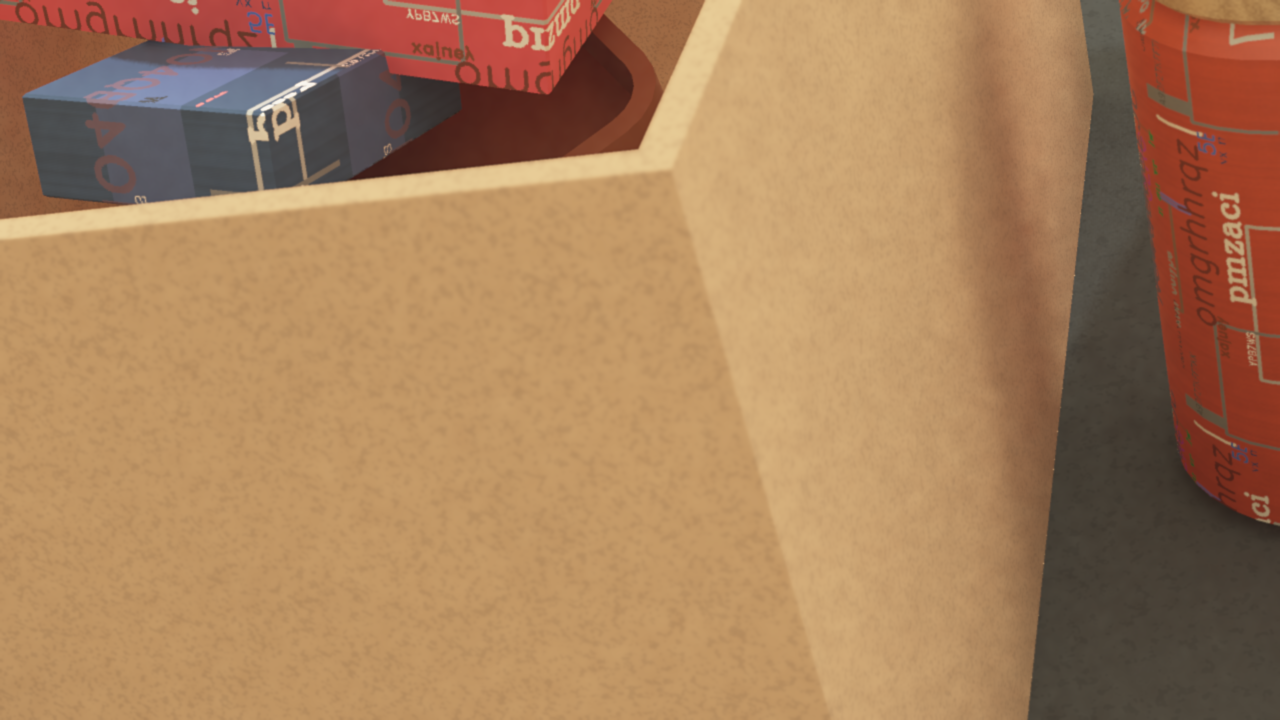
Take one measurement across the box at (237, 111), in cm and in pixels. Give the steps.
True size ≈ 11.5 cm
Opposite edges: (30, 134), (458, 88)
Apparent size = sqrt((458 - 30)^2 + (134 - 88)^2) = 430 px
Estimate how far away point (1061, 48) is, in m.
0.572
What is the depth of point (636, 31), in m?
0.667
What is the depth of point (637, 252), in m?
0.229
